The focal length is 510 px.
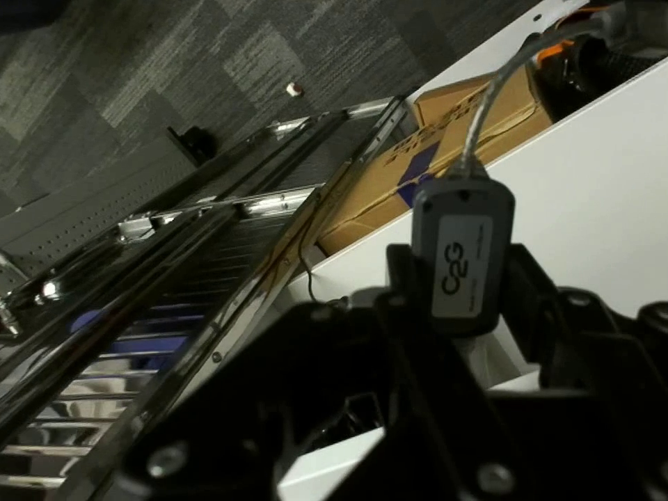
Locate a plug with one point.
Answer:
(652, 30)

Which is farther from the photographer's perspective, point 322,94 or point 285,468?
point 322,94

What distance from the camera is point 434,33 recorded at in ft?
4.762

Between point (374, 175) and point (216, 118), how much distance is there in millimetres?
1135

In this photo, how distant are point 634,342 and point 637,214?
441 millimetres

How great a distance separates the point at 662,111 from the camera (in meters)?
0.421

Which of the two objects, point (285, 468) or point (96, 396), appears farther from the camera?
point (96, 396)

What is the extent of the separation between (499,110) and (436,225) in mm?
526

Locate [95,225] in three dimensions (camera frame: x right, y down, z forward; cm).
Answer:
(-57.4, -6.0, 127.8)

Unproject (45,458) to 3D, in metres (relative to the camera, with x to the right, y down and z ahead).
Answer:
(-0.208, 0.151, 0.385)

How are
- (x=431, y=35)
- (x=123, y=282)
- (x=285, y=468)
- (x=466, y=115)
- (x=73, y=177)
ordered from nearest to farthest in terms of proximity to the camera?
(x=285, y=468) → (x=123, y=282) → (x=466, y=115) → (x=431, y=35) → (x=73, y=177)

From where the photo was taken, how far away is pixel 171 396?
426 mm

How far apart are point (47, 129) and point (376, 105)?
1393 mm

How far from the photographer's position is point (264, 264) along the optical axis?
0.598 meters

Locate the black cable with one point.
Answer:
(463, 243)

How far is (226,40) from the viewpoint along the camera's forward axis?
5.432 feet

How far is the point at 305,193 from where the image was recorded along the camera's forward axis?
31.30 inches

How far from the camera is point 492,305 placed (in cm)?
15.6

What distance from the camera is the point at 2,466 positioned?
405 millimetres
